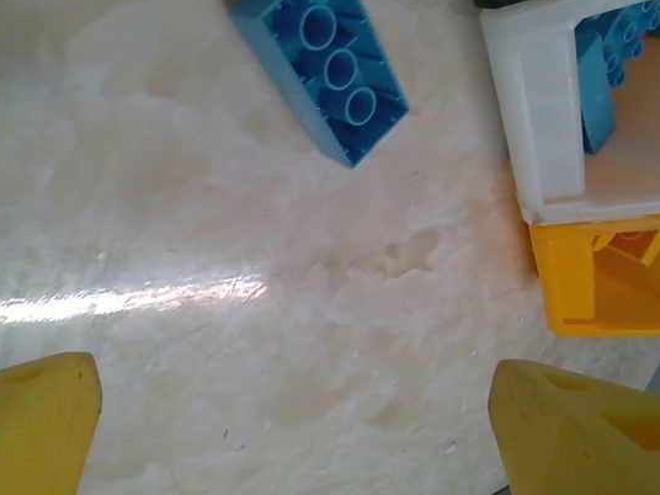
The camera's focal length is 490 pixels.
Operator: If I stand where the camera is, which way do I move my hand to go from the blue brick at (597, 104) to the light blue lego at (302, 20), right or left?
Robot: Left.
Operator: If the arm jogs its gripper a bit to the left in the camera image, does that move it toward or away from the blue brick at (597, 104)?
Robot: Away from.
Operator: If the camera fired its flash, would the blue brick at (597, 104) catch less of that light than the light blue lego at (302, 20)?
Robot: Yes.
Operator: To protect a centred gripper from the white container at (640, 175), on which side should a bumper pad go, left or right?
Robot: Right.
